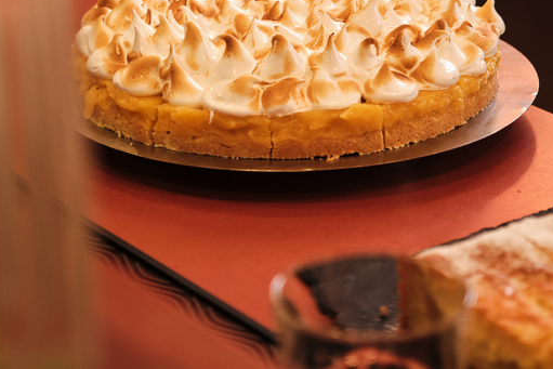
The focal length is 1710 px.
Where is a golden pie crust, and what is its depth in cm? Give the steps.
Location: (288, 127)
Opposite edges: (90, 120), (492, 97)
Size in the image = √((492 − 90)² + (120 − 97)²) = 403 px
Actual size ≈ 24.3 cm
Distance = focal length × actual size / size in the image = 1710 × 24.3 / 403 = 103.1 cm
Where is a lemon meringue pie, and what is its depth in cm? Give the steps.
Location: (289, 55)
Opposite edges: (78, 65), (497, 49)
Size in the image = √((497 − 78)² + (65 − 49)²) = 419 px
Actual size ≈ 26.2 cm
Distance = focal length × actual size / size in the image = 1710 × 26.2 / 419 = 106.9 cm
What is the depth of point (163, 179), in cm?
104.5
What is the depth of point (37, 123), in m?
0.702
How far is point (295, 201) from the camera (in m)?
1.014
